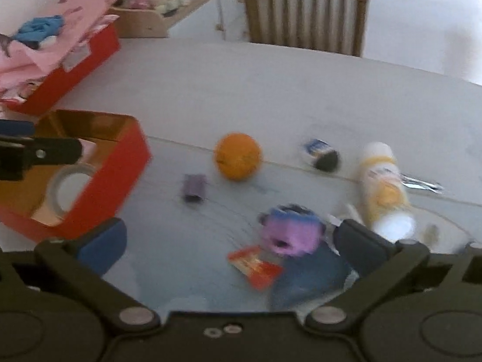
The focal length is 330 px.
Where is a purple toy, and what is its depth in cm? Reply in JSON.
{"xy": [292, 231], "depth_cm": 27.4}
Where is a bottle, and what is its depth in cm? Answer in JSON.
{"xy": [387, 209], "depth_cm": 27.8}
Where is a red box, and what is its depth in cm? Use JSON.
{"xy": [86, 57], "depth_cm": 63.2}
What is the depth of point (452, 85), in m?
0.476
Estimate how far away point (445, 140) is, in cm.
38.8
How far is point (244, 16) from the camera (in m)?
1.141
